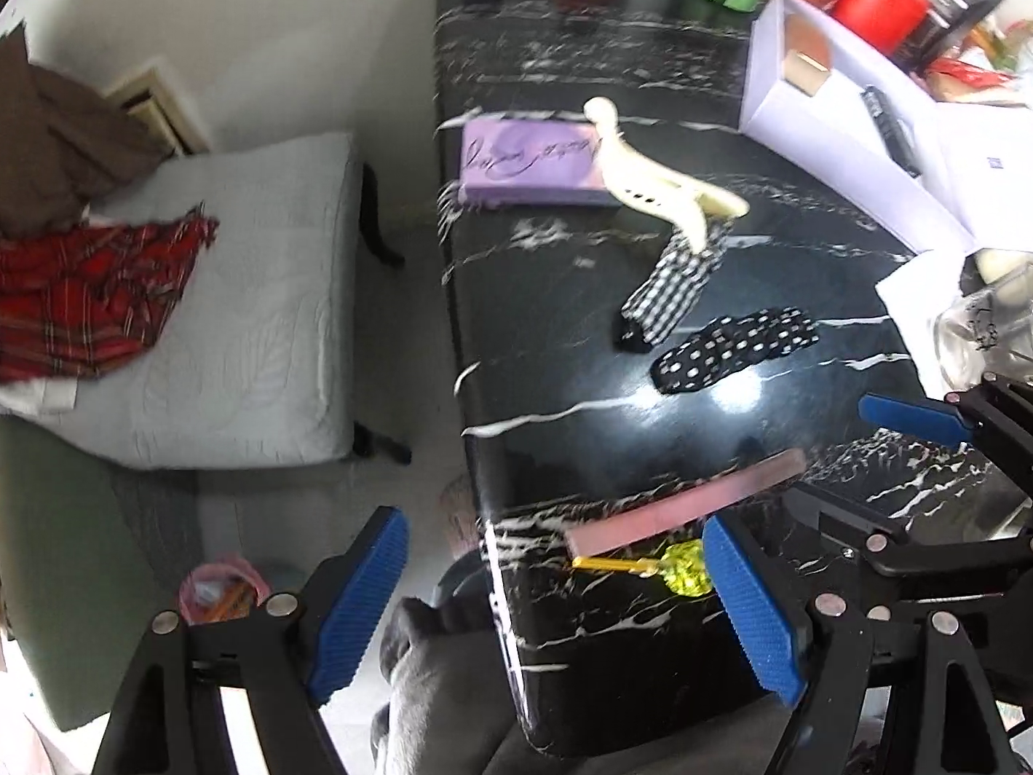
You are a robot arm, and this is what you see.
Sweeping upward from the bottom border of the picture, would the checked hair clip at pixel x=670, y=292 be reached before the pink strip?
no
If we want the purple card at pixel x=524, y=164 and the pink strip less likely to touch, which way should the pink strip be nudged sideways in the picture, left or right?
right
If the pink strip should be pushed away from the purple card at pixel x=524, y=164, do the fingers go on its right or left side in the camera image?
left
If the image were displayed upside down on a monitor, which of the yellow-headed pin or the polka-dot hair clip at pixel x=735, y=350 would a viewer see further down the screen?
the polka-dot hair clip
